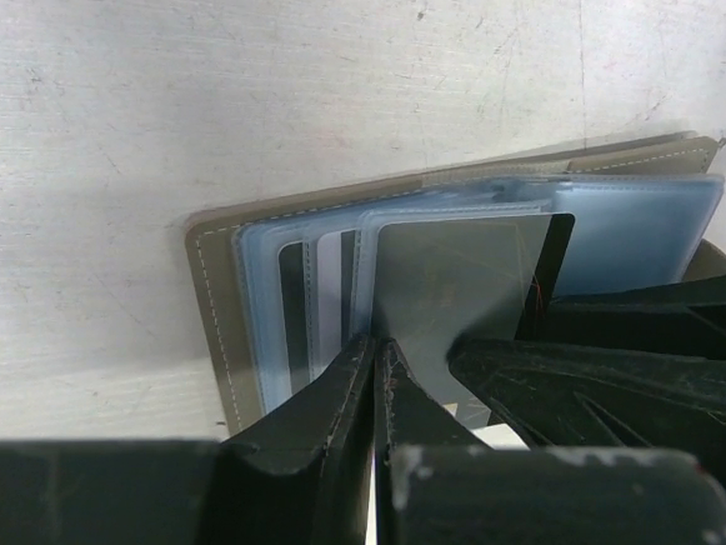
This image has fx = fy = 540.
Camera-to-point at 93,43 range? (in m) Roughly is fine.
Around 0.09 m.

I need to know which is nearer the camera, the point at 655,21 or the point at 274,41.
Pretty sure it's the point at 274,41.

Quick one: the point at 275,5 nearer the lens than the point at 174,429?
Yes.

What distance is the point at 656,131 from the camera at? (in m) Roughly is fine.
I'd say 0.16 m.

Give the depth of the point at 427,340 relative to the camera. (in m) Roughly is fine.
I'd estimate 0.16 m.

